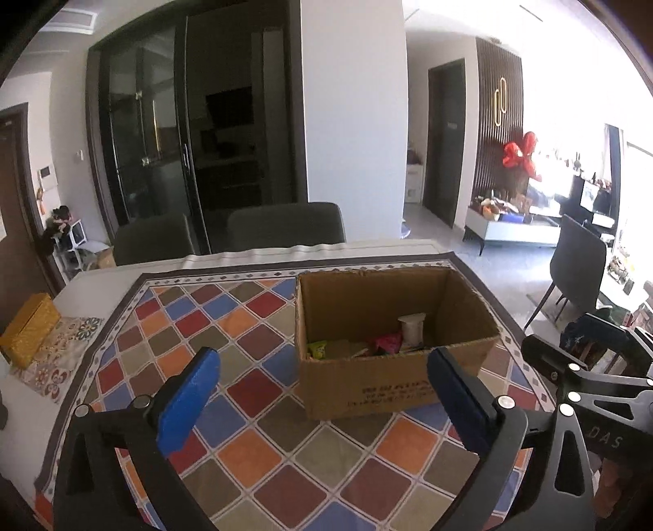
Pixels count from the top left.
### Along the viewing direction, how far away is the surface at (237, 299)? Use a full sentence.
Along the camera's viewing axis, the surface at (237, 299) is 54.0 centimeters out.

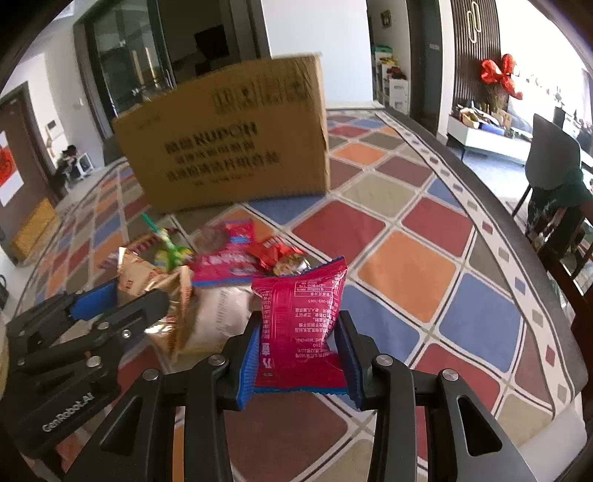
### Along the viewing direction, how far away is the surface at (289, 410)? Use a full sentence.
Along the camera's viewing axis, the surface at (289, 410) is 10.8 centimeters out.

